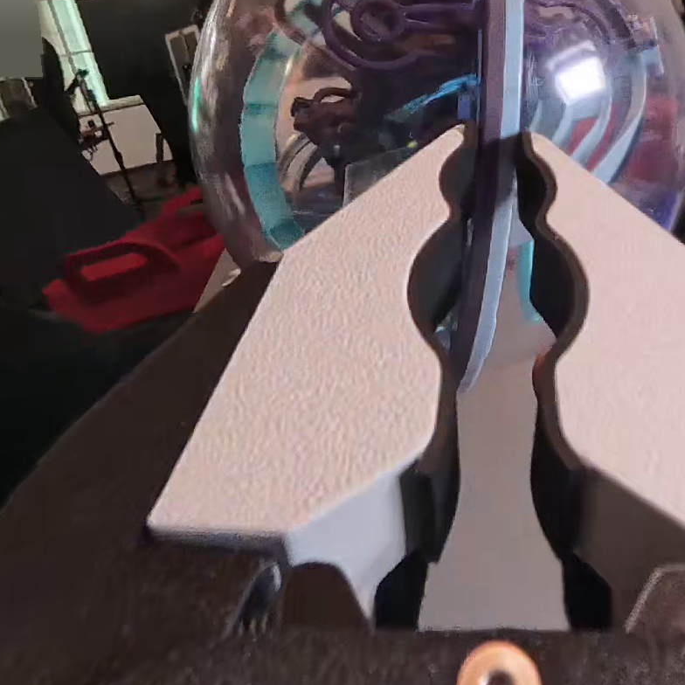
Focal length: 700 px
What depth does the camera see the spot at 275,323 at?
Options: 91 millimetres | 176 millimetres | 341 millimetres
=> 91 millimetres
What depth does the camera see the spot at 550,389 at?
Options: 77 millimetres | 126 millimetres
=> 77 millimetres
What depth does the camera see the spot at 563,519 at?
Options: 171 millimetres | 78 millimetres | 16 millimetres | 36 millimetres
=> 78 millimetres
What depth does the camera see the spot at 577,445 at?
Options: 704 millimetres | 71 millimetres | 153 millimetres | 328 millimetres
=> 71 millimetres
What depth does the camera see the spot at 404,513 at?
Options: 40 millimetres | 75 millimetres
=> 75 millimetres
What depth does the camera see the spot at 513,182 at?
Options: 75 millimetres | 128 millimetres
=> 128 millimetres
